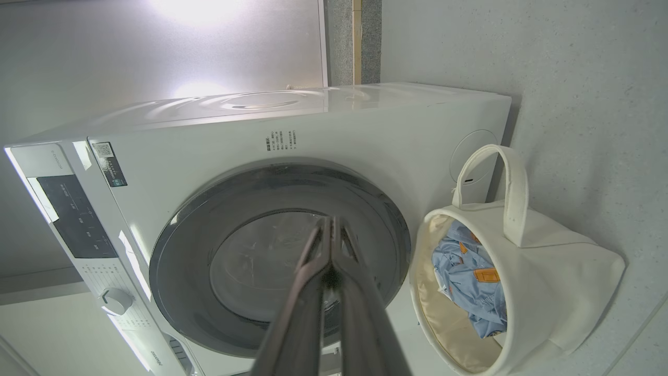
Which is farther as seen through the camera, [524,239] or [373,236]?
[373,236]

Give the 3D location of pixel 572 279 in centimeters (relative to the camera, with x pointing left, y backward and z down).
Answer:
(-33.1, -33.8, 12.6)

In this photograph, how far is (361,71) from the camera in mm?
1009

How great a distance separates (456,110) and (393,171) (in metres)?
0.154

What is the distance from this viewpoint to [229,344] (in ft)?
1.735

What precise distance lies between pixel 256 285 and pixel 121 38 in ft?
4.033

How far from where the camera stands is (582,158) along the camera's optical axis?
1.295 ft

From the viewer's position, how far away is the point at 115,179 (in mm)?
356

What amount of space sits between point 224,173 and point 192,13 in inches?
43.57

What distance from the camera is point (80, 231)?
1.224 ft

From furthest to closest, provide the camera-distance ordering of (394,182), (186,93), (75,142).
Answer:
(186,93)
(394,182)
(75,142)

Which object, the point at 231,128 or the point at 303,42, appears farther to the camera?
the point at 303,42

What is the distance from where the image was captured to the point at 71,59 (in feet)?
3.404

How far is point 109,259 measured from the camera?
0.403 metres

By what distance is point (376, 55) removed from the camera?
99.9cm

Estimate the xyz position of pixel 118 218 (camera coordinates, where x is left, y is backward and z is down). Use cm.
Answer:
(31.8, -38.0, 4.7)

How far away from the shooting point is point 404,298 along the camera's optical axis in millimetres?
638

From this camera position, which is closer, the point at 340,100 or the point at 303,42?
the point at 340,100

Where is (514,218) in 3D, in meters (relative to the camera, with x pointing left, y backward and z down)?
(-0.236, -0.325, 0.040)

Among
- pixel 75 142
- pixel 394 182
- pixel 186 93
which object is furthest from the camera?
pixel 186 93

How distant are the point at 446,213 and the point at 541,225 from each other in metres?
0.137

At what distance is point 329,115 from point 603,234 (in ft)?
1.515

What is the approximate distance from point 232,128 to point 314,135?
0.393ft
